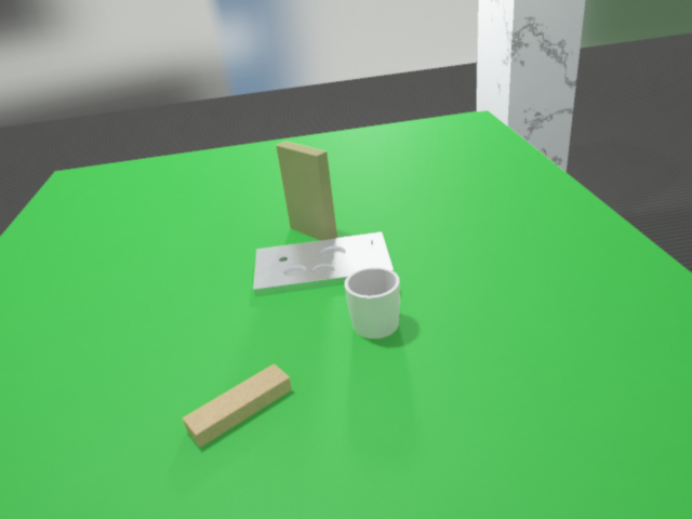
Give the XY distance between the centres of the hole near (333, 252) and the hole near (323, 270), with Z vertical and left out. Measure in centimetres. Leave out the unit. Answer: 5
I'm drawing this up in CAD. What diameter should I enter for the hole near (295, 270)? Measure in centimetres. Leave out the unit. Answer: 4
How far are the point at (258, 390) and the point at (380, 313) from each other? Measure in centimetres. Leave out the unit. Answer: 18
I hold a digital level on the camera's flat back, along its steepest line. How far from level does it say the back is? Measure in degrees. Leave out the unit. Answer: 59
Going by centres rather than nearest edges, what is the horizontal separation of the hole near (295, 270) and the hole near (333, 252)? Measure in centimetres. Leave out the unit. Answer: 8
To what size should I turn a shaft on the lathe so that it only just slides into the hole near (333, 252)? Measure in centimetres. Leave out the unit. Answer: 4
